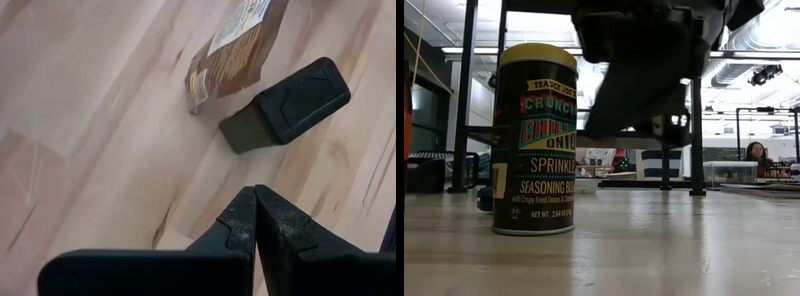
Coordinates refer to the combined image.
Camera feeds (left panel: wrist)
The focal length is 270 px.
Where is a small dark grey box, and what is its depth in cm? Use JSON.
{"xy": [286, 107], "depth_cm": 14.6}
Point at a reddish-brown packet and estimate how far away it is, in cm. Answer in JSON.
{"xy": [236, 43], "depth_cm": 13.7}
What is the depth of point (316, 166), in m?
0.242
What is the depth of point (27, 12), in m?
0.191
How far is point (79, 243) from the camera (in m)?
0.188
